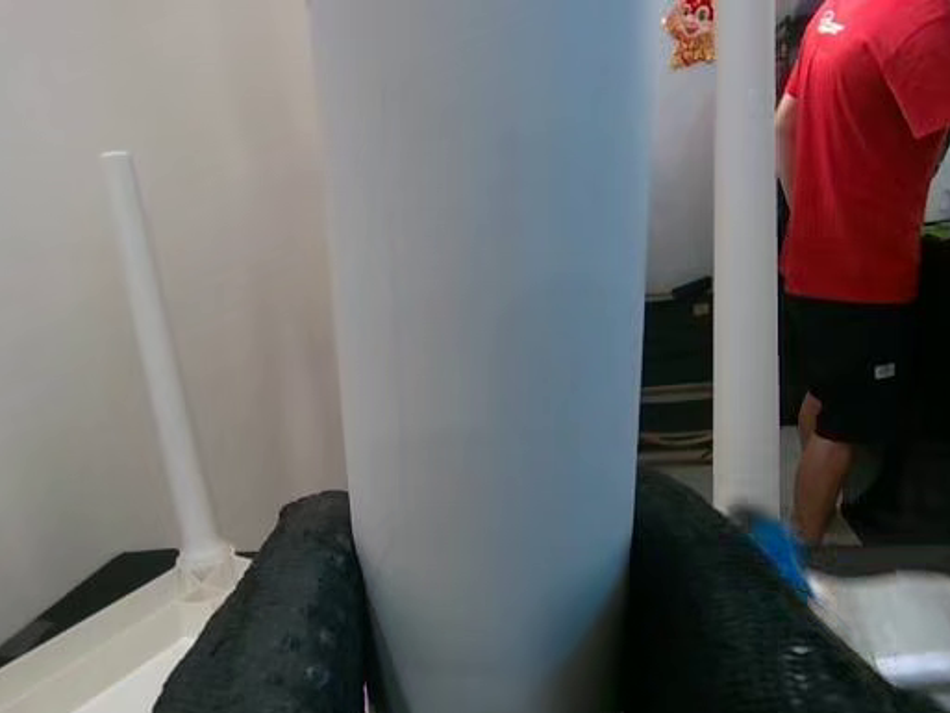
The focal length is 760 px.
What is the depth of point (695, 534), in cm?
7.3
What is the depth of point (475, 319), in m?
0.063
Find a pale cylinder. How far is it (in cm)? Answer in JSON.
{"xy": [486, 121], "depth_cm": 6.0}
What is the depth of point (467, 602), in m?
0.070
